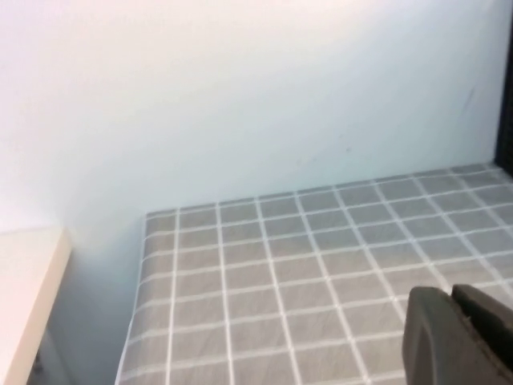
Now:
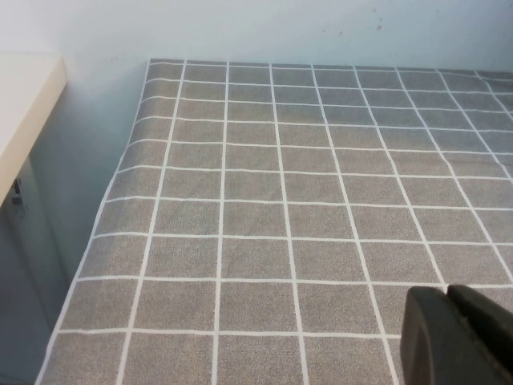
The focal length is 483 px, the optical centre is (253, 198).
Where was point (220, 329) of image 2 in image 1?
out of view
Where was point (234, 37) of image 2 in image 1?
[219, 181]
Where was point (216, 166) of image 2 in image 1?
[219, 319]
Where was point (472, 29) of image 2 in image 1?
[434, 134]
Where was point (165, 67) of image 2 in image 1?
[160, 220]
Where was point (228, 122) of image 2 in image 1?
[226, 268]
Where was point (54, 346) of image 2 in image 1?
out of view
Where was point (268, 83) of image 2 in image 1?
[257, 219]
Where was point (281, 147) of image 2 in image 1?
[279, 285]
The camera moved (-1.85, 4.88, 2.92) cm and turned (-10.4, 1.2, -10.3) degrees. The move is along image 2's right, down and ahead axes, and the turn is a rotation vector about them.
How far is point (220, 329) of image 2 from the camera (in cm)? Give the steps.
In image 1: out of view, so can't triangulate
Estimated depth ≈ 28.5 cm
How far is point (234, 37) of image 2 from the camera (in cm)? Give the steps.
In image 1: (219, 181)
Lens distortion: small
Corrected for the turn = (219, 181) rotated by (10.4, -1.2, 10.3) degrees = (220, 85)
Disparity in y = 85 - 37 = 48 px
Pixels from centre = 85 - 198 = -113 px
Depth = (focal length · move down - pixels from centre · move ahead) / disparity = (483 · 4.88 - (-113) · 2.92) / 48 = (2357.04 - (-329.96)) / 48 = 2687 / 48 = 56.0 cm
